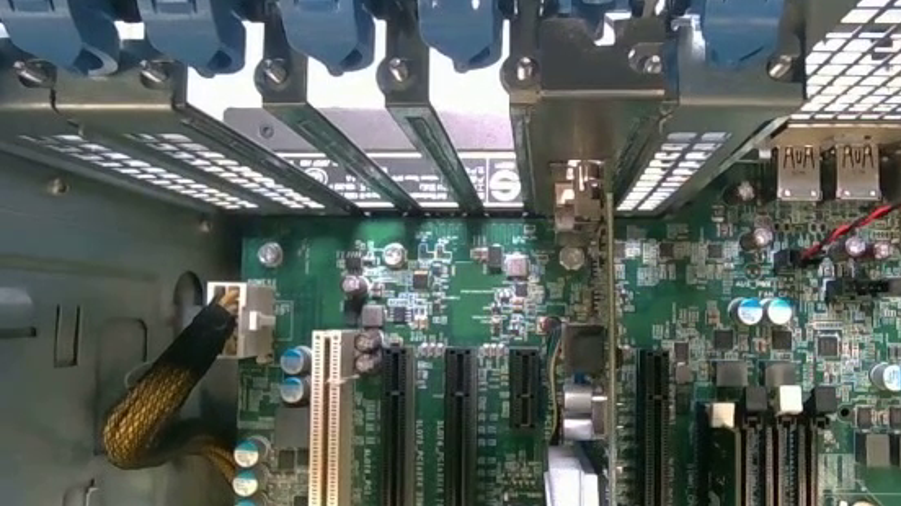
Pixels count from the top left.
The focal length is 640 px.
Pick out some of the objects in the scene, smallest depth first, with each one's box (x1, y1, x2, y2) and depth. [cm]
- cylindrical capacitor: [728, 297, 764, 328], 20.2 cm
- cylindrical capacitor: [232, 465, 268, 498], 20.4 cm
- cylindrical capacitor: [233, 436, 271, 468], 20.5 cm
- cylindrical capacitor: [279, 375, 310, 405], 20.6 cm
- cylindrical capacitor: [279, 346, 312, 375], 20.6 cm

